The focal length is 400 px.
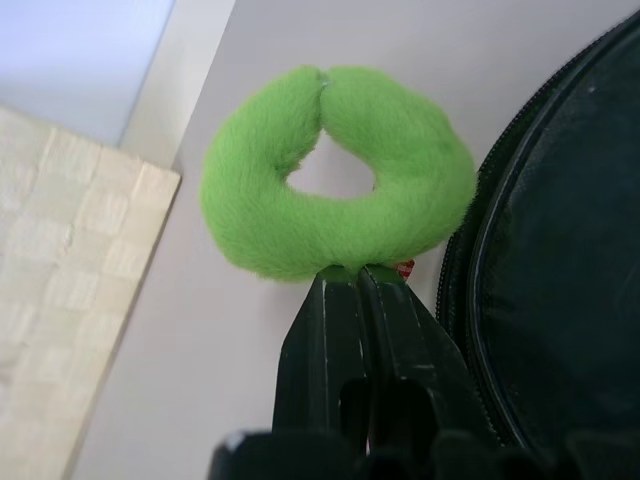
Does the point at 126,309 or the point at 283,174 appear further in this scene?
the point at 126,309

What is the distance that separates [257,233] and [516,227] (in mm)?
83

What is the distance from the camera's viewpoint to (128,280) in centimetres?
34.7

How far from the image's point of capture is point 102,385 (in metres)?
0.355

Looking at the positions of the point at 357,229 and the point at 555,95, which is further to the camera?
the point at 555,95

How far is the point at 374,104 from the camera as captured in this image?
0.328ft

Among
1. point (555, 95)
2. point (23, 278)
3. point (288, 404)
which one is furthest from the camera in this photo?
point (23, 278)

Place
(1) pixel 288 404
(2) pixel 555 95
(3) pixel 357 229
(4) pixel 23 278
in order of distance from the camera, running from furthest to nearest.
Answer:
(4) pixel 23 278, (2) pixel 555 95, (3) pixel 357 229, (1) pixel 288 404

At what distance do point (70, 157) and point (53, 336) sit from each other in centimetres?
14.8

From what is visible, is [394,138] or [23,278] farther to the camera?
[23,278]

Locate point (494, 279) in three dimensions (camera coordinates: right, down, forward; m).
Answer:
(0.056, 0.012, 0.125)

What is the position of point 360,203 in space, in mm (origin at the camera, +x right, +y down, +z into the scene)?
(10, -10, 100)

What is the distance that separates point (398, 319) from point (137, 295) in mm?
340

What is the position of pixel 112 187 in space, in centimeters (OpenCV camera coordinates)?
(-17.2, -4.6, 32.4)

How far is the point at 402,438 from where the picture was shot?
0.063 meters

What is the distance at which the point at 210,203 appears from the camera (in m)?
0.099

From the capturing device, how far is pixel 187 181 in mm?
343

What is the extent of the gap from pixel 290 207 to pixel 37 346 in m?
0.327

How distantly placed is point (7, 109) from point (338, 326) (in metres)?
0.324

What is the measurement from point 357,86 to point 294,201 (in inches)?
1.37

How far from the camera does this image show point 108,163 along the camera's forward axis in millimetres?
318

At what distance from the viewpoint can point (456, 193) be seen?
9.7 centimetres

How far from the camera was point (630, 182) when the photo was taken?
0.362 feet
